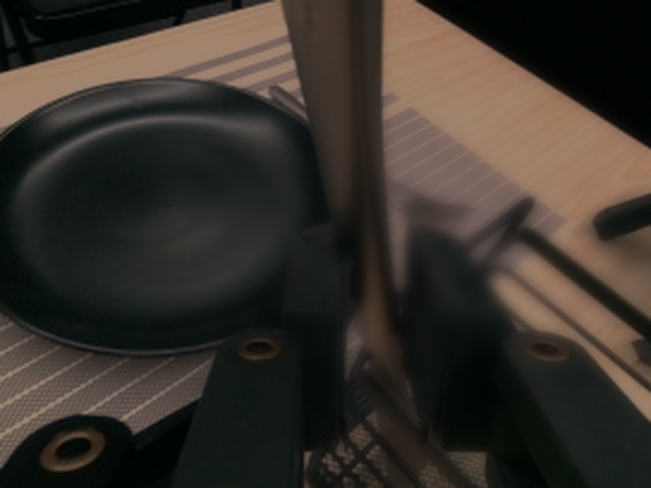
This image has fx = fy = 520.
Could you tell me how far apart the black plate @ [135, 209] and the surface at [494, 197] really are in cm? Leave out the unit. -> 23.9
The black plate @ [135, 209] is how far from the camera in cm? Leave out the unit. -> 30.7
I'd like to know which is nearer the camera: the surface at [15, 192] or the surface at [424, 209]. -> surface at [15, 192]
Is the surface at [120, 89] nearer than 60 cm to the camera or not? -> yes
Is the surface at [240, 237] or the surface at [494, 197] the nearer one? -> surface at [240, 237]
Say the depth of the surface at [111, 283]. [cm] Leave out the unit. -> 27.3
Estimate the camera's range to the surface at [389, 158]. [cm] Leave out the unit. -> 37.6
